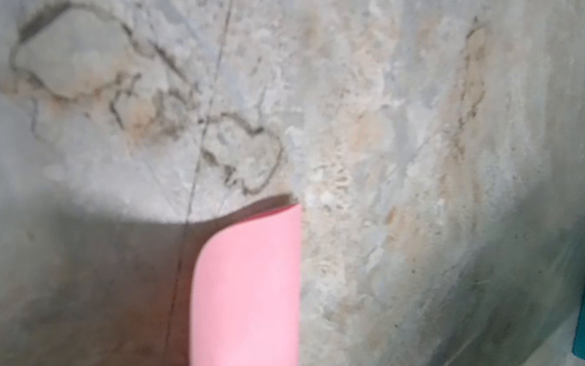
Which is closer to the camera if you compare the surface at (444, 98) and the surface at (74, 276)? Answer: The surface at (74, 276)
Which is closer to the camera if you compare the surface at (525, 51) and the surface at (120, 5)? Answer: The surface at (120, 5)
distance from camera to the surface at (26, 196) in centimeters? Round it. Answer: 6 cm
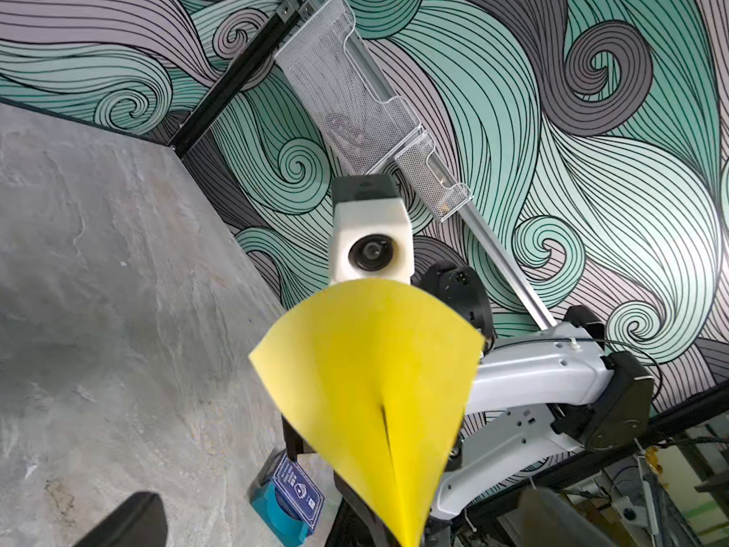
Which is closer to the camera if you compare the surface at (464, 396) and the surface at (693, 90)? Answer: The surface at (464, 396)
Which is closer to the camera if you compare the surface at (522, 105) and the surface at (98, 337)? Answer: The surface at (98, 337)
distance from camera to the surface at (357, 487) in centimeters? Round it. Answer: 10 cm
